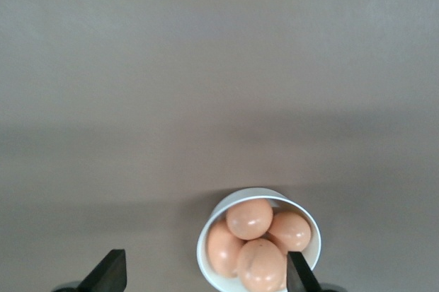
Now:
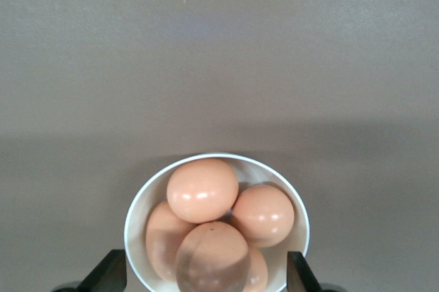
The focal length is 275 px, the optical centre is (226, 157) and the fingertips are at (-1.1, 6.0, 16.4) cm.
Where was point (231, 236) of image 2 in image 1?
[272, 249]
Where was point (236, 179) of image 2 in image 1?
[271, 209]
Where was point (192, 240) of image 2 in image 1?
[250, 253]
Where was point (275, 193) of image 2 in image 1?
[297, 218]
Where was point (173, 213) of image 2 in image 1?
[231, 233]
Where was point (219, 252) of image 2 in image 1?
[267, 260]
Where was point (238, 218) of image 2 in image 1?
[274, 236]
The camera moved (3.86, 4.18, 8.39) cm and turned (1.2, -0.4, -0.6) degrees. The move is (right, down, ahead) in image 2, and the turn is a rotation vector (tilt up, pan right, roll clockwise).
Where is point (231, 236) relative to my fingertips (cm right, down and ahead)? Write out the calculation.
In image 1: (272, 249)
Lens distortion: small
Corrected for the turn = (272, 249) rotated by (-1.2, 0.4, 0.6) degrees = (273, 256)
Disparity in x = 273 − 231 = 42 px
Pixels from centre = 273 − 226 = 47 px
Depth = (focal length × move right − pixels from centre × move ahead) / disparity = (275 × 3.86 − 47 × 8.39) / 42 = (1061.5 − 394.33) / 42 = 667.17 / 42 = 15.9 cm
Right of the camera = (x − centre x) × depth / focal length = (231 − 226) × 15.9 / 275 = 0.3 cm
Down from the camera = (y − centre y) × depth / focal length = (236 − 157) × 15.9 / 275 = 4.6 cm
Offset = (right, down, depth) − fingertips = (0.3, 4.6, 15.9) − (-1.1, 6.0, 16.4) = (1.4, -1.4, -0.5) cm
Between the fingers? maybe
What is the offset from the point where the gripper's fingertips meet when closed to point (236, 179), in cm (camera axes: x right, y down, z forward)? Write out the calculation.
In image 1: (271, 209)
Lens distortion: small
Corrected for the turn = (271, 209) rotated by (-1.2, 0.4, 0.6) degrees = (273, 216)
Disparity in x = 273 − 236 = 37 px
Pixels from centre = 273 − 226 = 47 px
Depth = (focal length × move right − pixels from centre × move ahead) / disparity = (275 × 3.86 − 47 × 8.39) / 37 = (1061.5 − 394.33) / 37 = 667.17 / 37 = 18.0 cm
Right of the camera = (x − centre x) × depth / focal length = (236 − 226) × 18.0 / 275 = 0.7 cm
Down from the camera = (y − centre y) × depth / focal length = (179 − 157) × 18.0 / 275 = 1.4 cm
Offset = (right, down, depth) − fingertips = (0.7, 1.4, 18.0) − (-1.1, 6.0, 16.4) = (1.8, -4.6, 1.6) cm
Between the fingers? no
